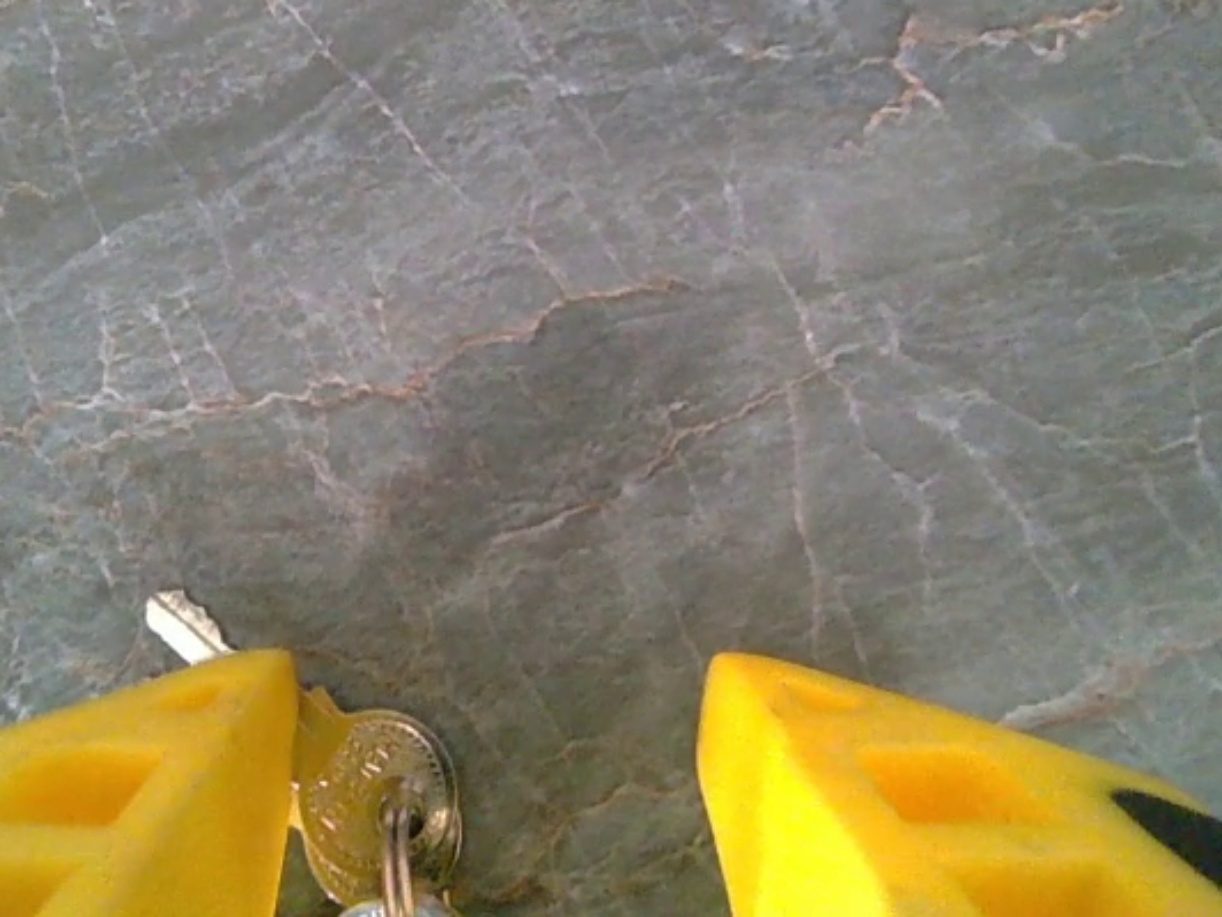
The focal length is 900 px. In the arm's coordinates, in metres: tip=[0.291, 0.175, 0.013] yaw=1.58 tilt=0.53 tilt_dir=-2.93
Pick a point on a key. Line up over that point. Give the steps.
Key: pixel (359, 780)
Where the gripper would land: (505, 692)
Error right in the picture ~ -0.015 m
Error up in the picture ~ -0.010 m
Picture right, in the arm's axes = (cos(yaw), sin(yaw)) = (cos(1.58), sin(1.58)) = (-0.009, 1.000)
Picture up, in the arm's axes = (-sin(yaw), cos(yaw)) = (-1.000, -0.009)
Move = error right * picture right + error up * picture up = -0.015 * (-0.009, 1.000) + (-0.010) * (-1.000, -0.009) = (0.010, -0.015) m
Target = tip + move = (0.291, 0.175) + (0.010, -0.015) = (0.301, 0.160) m
Length of the move = sqrt(0.010**2 + (-0.015)**2) = 0.018 m
Lined up before moving (within 0.02 m)? 0.018 < 0.02, so yes
